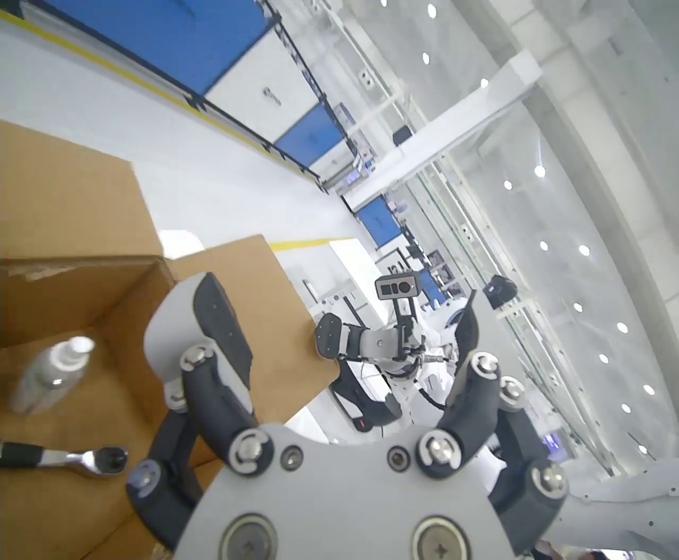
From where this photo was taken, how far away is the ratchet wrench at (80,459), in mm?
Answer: Its depth is about 220 mm.
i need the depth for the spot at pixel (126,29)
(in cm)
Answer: The camera is 155.3 cm from the spot at pixel (126,29).
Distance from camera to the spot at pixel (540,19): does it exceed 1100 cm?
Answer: No.
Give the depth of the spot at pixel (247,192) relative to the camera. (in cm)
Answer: Looks like 247.3 cm.
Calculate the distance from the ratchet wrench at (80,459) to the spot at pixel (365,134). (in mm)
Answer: Roughly 8979 mm.
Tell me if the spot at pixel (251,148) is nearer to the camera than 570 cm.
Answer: Yes.
